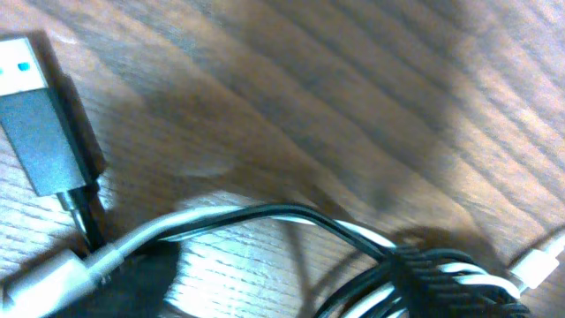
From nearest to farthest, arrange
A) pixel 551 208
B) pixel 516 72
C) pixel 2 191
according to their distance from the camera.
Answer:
pixel 2 191
pixel 516 72
pixel 551 208

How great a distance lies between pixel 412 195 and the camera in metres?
0.11

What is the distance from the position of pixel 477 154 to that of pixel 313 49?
0.262 feet

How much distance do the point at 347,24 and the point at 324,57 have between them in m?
0.01

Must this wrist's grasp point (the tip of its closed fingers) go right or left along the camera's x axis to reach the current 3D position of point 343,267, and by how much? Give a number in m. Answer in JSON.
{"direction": "right", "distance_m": 0.025}

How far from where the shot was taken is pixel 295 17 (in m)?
0.09

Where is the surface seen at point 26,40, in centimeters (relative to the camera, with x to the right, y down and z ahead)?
(-6.5, -3.0, 7.1)

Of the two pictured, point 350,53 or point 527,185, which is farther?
point 527,185

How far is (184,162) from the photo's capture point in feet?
0.29

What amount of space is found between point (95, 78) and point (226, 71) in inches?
1.41

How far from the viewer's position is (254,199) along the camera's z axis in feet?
0.32

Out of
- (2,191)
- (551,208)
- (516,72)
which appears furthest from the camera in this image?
(551,208)

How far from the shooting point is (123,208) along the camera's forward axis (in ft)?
0.29

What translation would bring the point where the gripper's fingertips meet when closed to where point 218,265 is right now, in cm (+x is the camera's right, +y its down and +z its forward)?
(-2.3, 0.4, 0.7)

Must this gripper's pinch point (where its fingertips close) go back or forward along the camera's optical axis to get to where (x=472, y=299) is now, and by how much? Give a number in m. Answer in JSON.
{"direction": "back", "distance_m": 0.032}

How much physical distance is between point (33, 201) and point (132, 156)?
31mm

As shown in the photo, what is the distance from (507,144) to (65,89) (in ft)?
0.52

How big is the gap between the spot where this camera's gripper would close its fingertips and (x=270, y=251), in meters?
0.01

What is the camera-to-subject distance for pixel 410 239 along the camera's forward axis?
11.9 cm

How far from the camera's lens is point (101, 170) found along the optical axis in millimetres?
85

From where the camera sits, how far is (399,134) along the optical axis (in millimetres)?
105

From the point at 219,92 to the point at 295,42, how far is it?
0.03m

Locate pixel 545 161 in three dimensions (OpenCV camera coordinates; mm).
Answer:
(114, 1, 124)

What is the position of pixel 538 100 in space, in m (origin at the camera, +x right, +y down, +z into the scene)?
(0.103, -0.024, 0.115)

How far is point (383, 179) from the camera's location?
0.354 feet

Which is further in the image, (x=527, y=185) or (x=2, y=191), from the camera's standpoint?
(x=527, y=185)

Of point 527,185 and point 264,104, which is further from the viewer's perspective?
point 527,185
